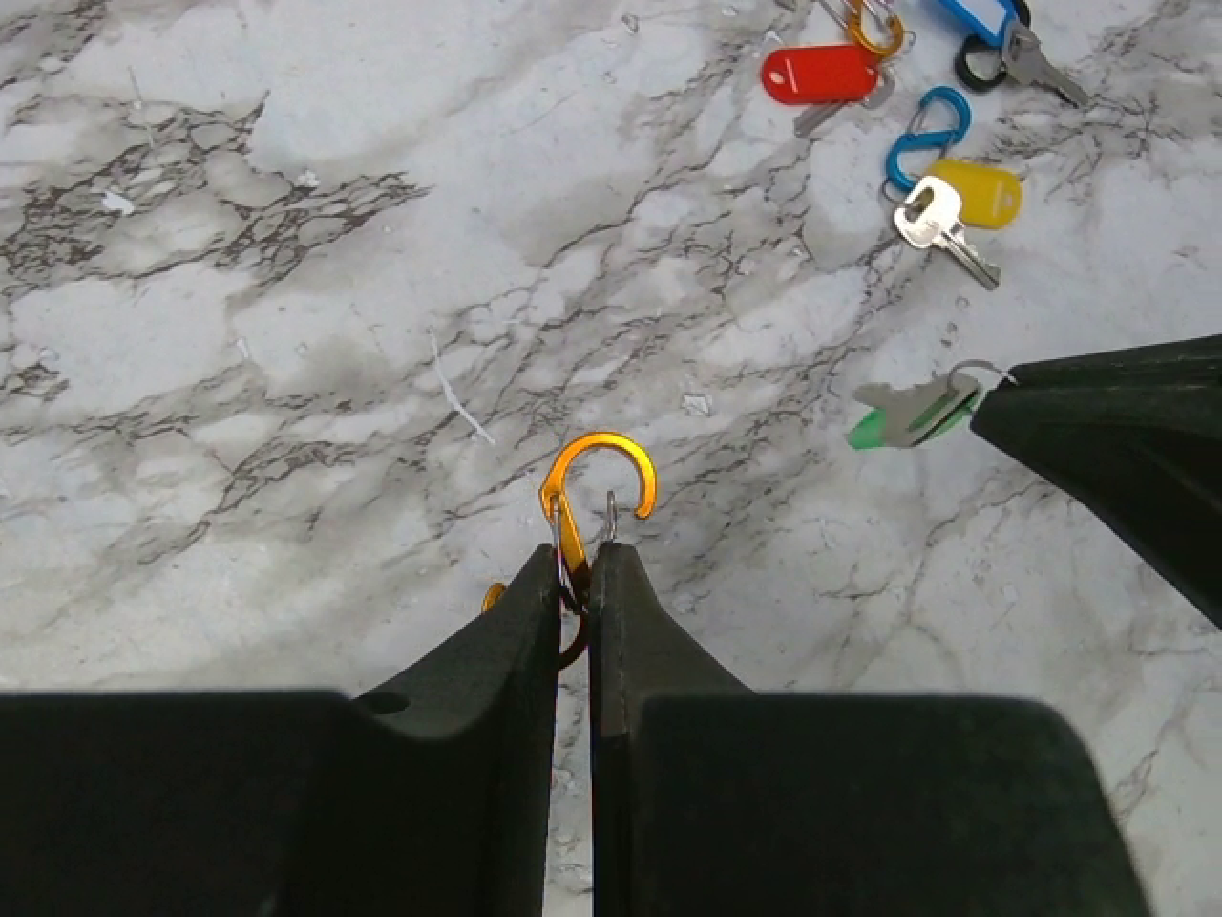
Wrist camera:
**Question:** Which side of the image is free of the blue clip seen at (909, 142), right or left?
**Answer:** Left.

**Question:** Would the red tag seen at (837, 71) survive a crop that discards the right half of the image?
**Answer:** No.

